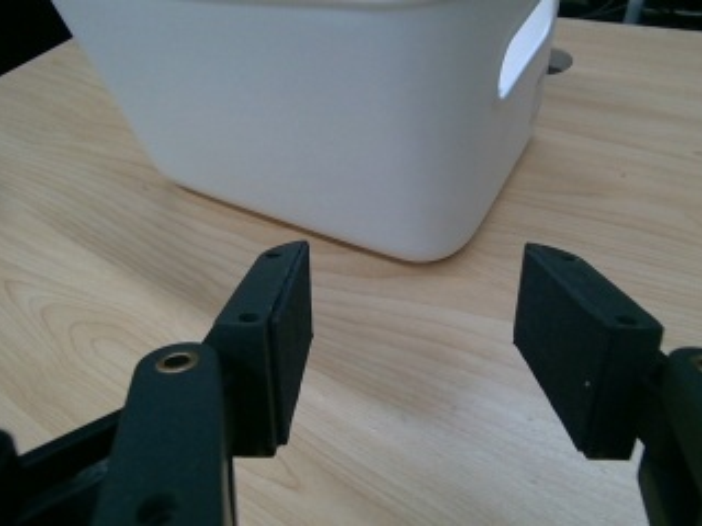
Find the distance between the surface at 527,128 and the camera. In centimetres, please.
roughly 28.5 cm
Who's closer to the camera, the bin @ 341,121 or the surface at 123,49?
the bin @ 341,121
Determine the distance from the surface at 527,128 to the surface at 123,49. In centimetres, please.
roughly 22.9 cm
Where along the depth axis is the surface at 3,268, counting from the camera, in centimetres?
roughly 33.3 cm
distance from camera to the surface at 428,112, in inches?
roughly 7.4 in
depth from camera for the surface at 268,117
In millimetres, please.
roughly 229 mm
